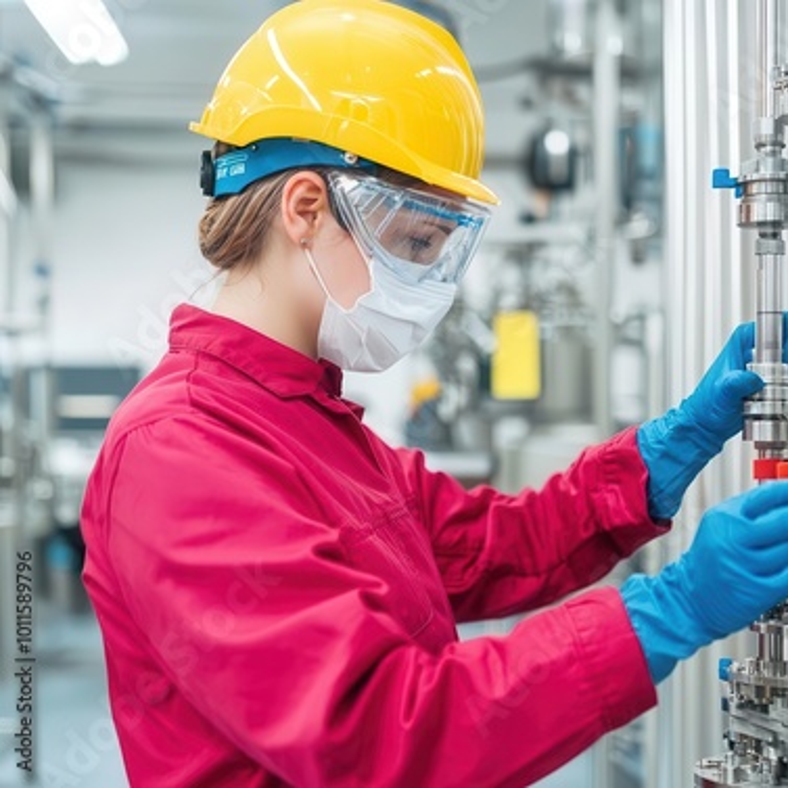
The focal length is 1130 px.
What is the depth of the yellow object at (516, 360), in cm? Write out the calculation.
Edges: (516, 309), (516, 400)
True size: about 30.9 cm
Size in pixels = 400 - 309 = 91 px
Depth = focal length * true size / size in pixels = 1130 * 30.9 / 91 = 383.7 cm
